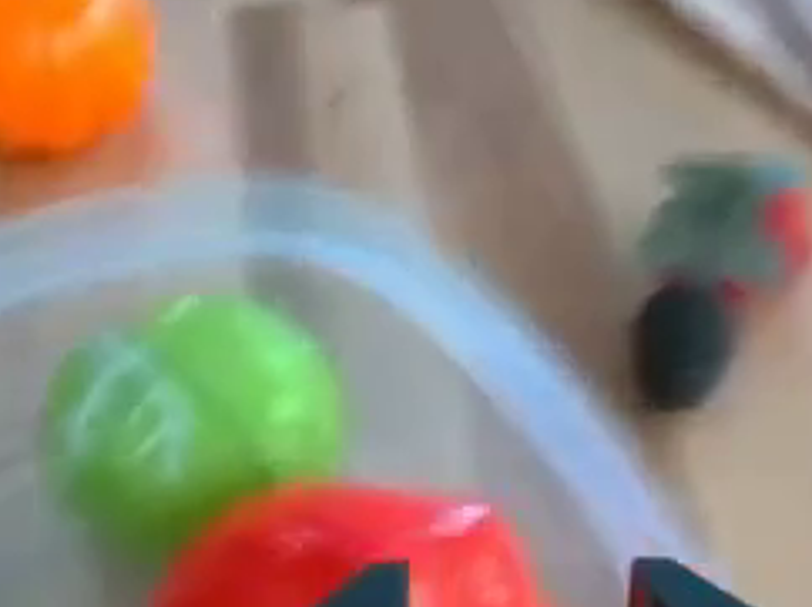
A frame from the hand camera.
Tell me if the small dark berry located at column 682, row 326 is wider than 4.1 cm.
No.
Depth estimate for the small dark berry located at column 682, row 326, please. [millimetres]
228 mm.
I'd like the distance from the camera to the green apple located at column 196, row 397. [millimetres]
174 mm.
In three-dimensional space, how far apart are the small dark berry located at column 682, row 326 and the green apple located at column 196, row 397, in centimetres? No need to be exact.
11 cm.
